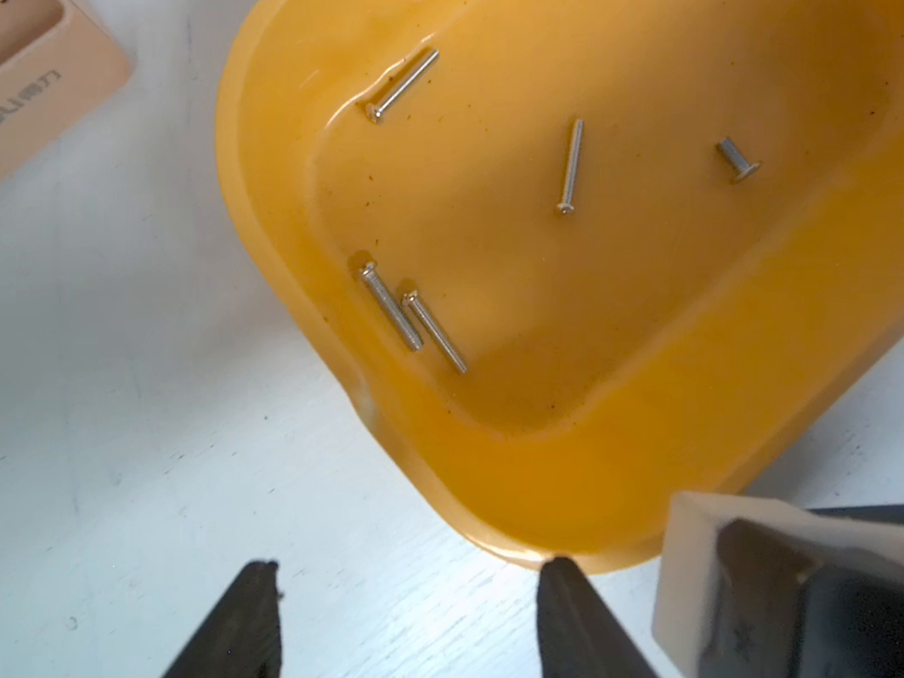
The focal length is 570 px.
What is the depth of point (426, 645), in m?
0.20
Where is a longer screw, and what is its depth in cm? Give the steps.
Location: (370, 271)
Opposite edges: (364, 265), (416, 350)
Size in pixels = sqrt((416 - 364)**2 + (350 - 265)**2) = 100 px
Real size ~ 3.3 cm
Depth = focal length * real size / size in pixels = 570 * 3.3 / 100 = 18.8 cm
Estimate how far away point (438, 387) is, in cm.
20.0
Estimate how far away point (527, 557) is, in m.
0.14
